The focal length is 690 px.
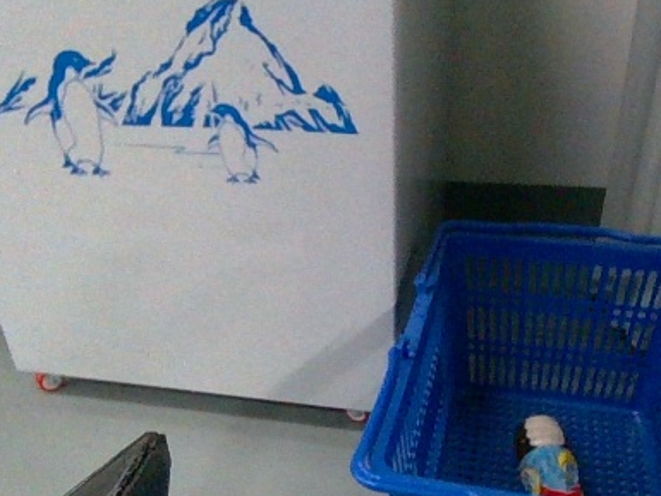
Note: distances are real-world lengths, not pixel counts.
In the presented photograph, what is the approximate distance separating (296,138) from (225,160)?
0.080 meters

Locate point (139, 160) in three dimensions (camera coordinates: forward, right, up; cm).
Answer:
(73.3, -19.5, 8.9)

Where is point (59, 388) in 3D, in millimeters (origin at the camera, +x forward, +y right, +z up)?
(951, -370, -194)

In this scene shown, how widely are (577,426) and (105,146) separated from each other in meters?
0.639

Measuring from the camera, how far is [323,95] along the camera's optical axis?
65.4cm

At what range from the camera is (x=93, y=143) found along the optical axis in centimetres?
73.6

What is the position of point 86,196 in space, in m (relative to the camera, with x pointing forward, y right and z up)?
(0.767, -0.262, 0.054)

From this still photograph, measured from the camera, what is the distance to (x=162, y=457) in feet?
0.322

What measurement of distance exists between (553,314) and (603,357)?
88 millimetres

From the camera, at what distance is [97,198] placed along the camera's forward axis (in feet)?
2.509

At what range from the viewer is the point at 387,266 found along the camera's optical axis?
72.3 centimetres

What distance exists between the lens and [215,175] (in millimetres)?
720

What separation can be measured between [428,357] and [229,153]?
0.948ft

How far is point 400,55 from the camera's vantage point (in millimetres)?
661

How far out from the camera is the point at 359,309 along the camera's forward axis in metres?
0.759

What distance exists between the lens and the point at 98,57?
2.270 feet

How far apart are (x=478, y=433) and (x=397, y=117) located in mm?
407

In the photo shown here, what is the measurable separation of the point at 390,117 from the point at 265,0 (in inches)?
5.93
